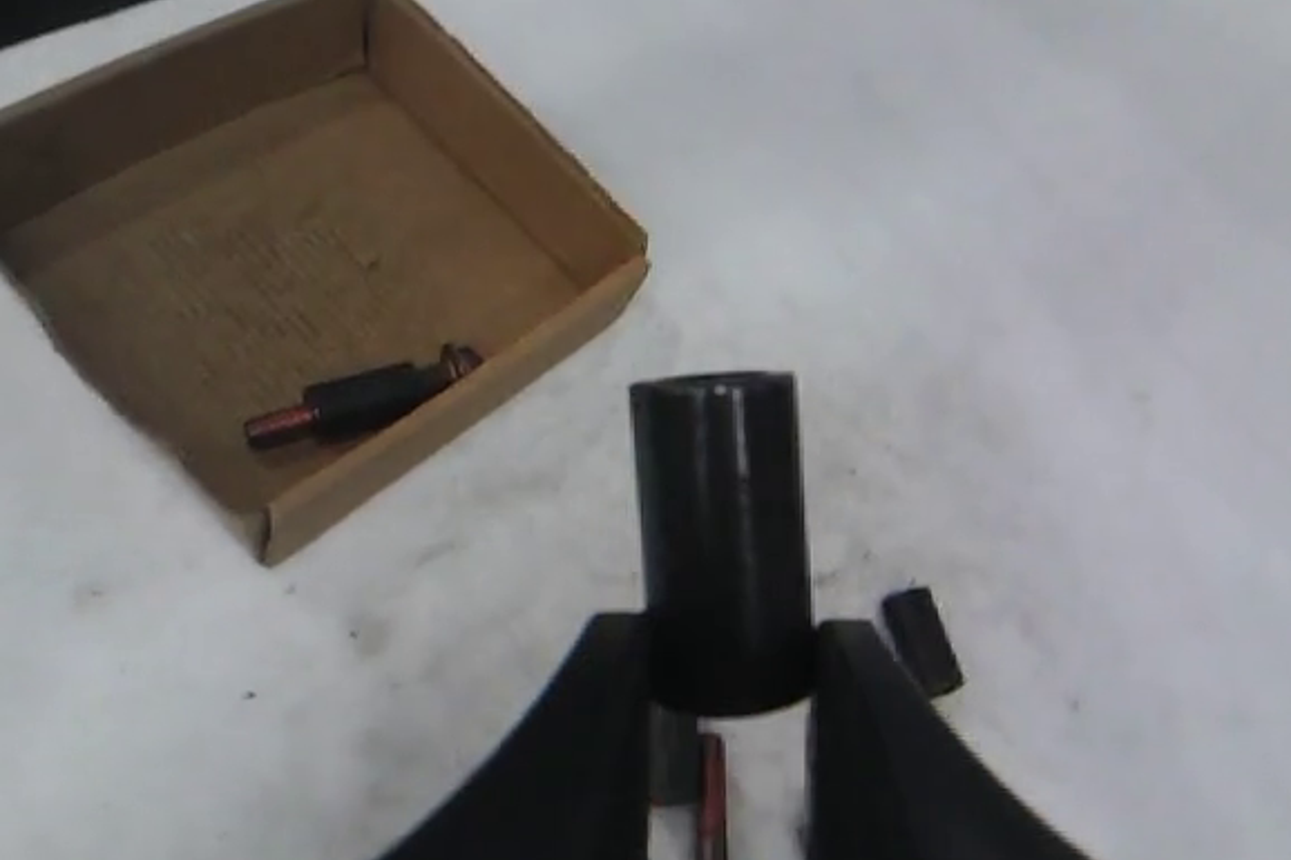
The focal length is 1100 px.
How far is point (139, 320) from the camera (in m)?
0.352
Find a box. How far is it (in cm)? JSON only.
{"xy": [295, 195], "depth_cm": 39.2}
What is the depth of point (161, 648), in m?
0.307
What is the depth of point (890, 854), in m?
0.078
